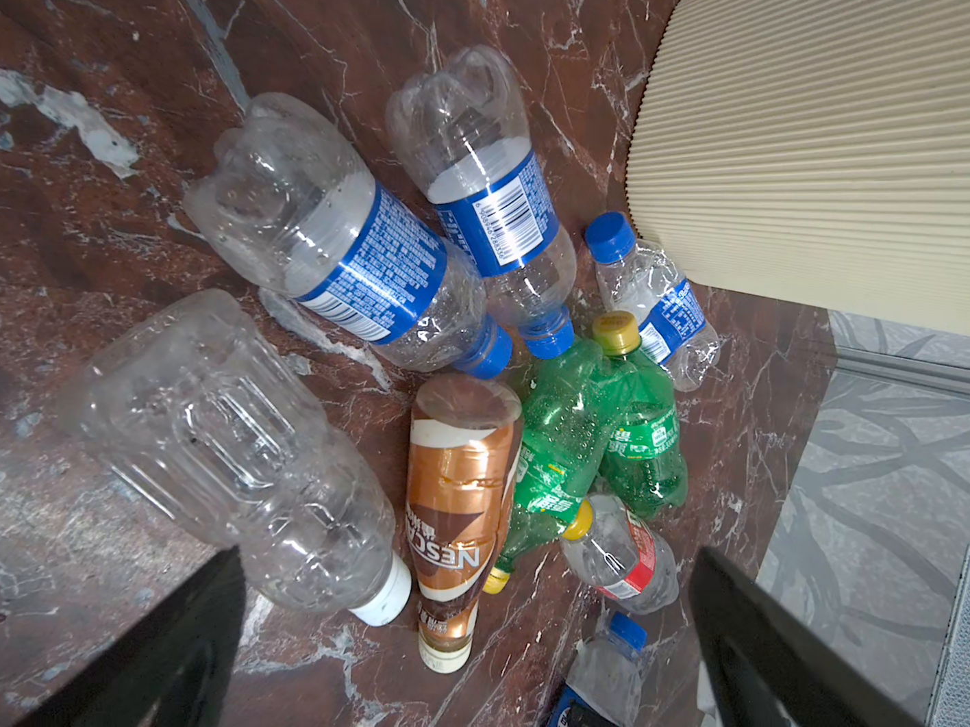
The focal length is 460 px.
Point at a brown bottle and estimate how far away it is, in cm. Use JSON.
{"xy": [454, 511], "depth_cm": 22.6}
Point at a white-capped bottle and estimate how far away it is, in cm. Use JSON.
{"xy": [238, 454], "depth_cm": 15.2}
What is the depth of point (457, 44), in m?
0.25
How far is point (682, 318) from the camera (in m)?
0.35
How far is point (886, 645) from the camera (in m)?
0.62
